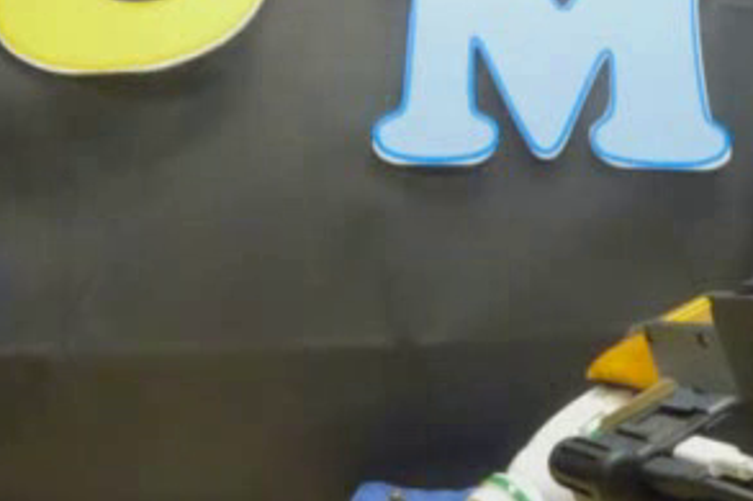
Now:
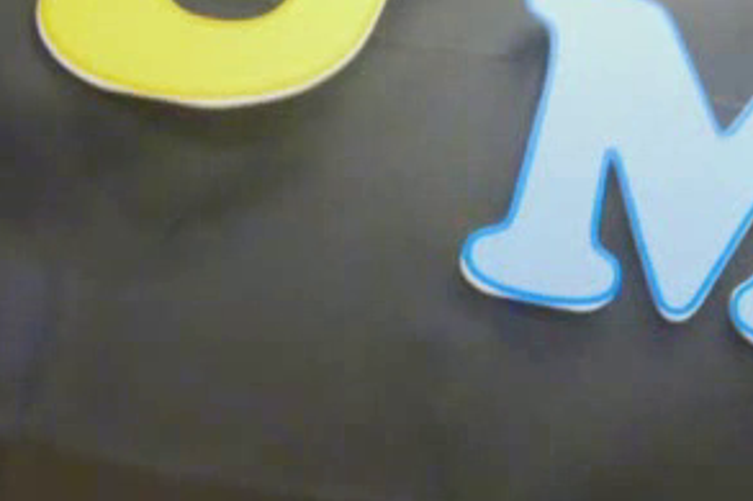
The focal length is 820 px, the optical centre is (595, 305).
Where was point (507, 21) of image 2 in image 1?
out of view
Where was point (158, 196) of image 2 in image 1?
[132, 145]
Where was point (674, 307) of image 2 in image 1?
[545, 148]
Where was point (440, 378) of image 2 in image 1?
[379, 237]
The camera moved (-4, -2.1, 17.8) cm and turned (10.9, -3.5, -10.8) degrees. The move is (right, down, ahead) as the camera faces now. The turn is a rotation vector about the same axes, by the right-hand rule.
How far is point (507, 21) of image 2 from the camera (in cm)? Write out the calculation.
Match in image 1: out of view, so can't triangulate
Estimated depth ≈ 64.4 cm
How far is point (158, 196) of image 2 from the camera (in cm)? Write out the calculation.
Match in image 1: (132, 145)
Lens distortion: too large to triangulate
Estimated depth ≈ 53.4 cm
